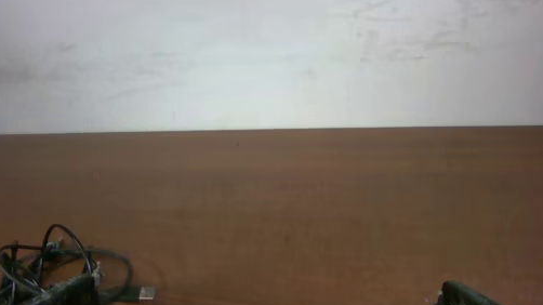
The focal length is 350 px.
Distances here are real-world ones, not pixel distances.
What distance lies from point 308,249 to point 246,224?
0.08 metres

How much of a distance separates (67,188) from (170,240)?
0.789ft

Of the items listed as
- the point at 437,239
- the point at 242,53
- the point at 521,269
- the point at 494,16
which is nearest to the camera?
the point at 521,269

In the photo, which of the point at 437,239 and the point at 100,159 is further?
the point at 100,159

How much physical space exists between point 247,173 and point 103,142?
0.34 meters

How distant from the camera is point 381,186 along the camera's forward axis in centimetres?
44.2

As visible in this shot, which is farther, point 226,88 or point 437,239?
point 226,88

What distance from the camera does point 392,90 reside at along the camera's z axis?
57.6 cm

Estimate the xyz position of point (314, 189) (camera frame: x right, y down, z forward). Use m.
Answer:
(0.055, 0.048, 0.450)

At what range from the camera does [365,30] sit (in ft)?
1.79

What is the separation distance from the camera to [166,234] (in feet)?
1.31

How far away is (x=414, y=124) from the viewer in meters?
0.59

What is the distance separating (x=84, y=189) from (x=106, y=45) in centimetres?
28.2

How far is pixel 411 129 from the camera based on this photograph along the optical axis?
58.4 centimetres

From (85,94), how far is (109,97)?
5.3cm

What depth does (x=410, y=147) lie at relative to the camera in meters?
0.53

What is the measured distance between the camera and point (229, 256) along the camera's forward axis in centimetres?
35.6

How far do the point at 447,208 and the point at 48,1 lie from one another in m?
0.72

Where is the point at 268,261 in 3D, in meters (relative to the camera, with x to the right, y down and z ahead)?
(-0.003, 0.108, 0.344)

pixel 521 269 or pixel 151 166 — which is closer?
pixel 521 269

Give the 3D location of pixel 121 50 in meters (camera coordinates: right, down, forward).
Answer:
(-0.272, -0.185, 0.642)

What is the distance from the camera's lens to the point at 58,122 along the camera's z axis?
74.7 centimetres

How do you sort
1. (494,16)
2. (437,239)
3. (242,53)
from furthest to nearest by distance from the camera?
(242,53) → (494,16) → (437,239)
